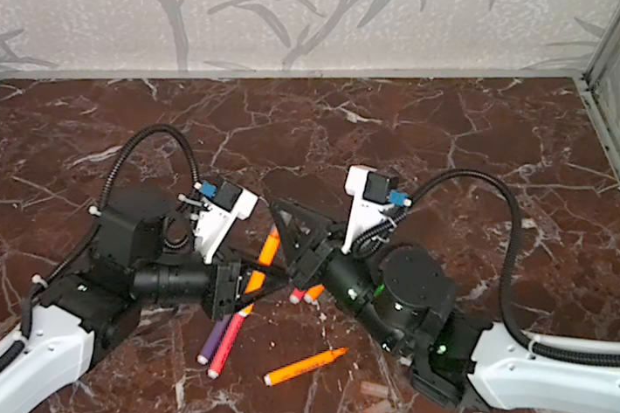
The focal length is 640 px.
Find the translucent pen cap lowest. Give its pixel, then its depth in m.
(381, 412), 0.840 m
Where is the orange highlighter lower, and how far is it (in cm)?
(288, 370), 87.8 cm
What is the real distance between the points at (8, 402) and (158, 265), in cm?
21.0
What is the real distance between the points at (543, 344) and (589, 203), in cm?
58.6
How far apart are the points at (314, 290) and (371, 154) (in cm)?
46.9
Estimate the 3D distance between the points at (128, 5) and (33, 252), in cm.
46.0
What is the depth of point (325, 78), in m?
1.256
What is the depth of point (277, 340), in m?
0.904
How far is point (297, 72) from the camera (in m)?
1.272
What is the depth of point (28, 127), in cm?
116.6
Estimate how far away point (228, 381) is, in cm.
87.1
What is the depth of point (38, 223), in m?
1.031
